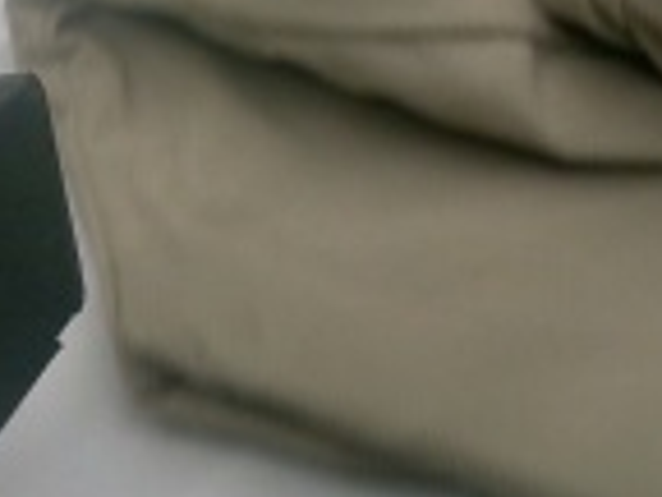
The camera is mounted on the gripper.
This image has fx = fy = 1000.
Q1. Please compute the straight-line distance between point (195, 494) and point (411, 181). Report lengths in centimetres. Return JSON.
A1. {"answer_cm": 6.1}

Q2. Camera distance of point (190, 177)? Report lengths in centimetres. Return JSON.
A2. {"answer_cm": 17.7}

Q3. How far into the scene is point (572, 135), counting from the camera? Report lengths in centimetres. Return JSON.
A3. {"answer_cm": 17.1}

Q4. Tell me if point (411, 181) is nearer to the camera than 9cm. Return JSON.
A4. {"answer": false}

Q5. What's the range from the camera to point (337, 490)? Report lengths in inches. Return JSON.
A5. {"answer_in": 5.9}

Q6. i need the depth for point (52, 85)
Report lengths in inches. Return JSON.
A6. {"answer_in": 7.4}

